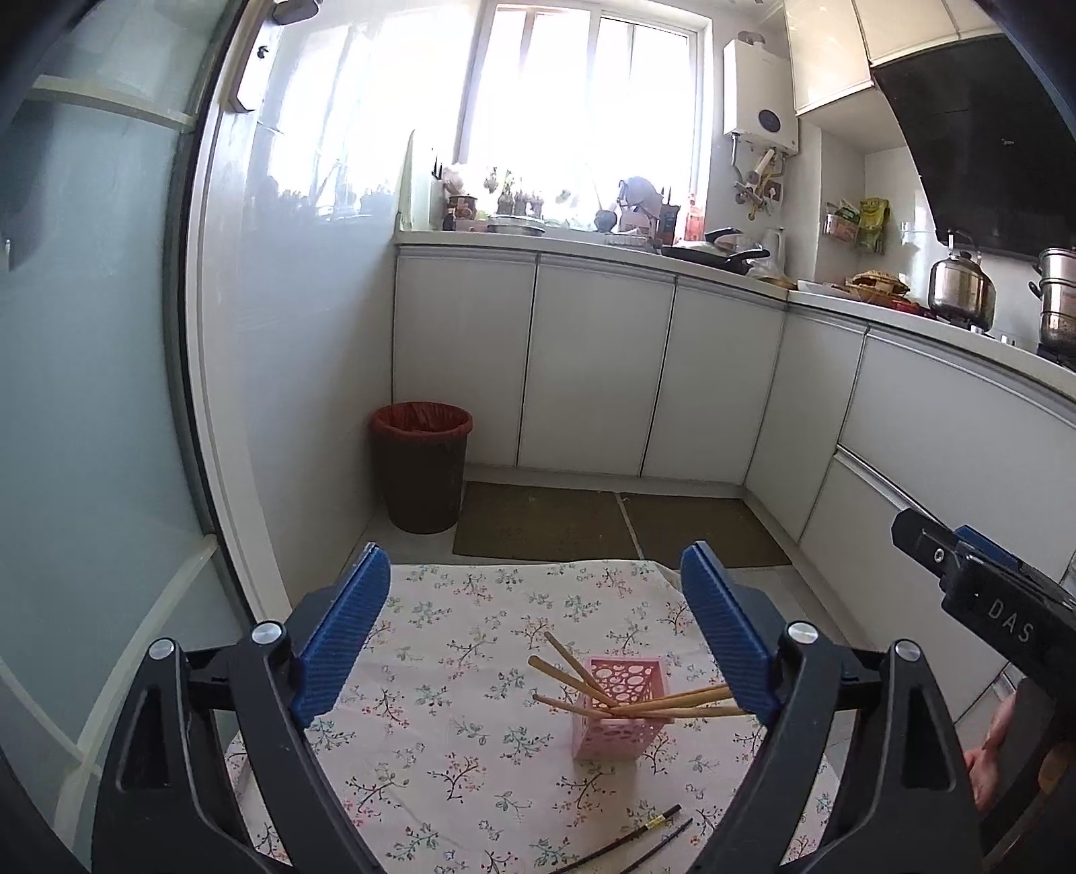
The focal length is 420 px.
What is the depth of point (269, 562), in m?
0.388
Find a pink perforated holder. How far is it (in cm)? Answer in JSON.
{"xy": [608, 739], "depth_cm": 29.9}
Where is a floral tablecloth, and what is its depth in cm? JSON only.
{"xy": [438, 686], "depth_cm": 39.8}
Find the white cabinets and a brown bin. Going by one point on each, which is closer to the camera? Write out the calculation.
White cabinets: pixel (599, 370), depth: about 120.1 cm
Brown bin: pixel (421, 464), depth: about 99.5 cm
Comparison: 99.5 < 120.1
Closer: brown bin
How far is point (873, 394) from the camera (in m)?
0.753
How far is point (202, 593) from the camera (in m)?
0.271
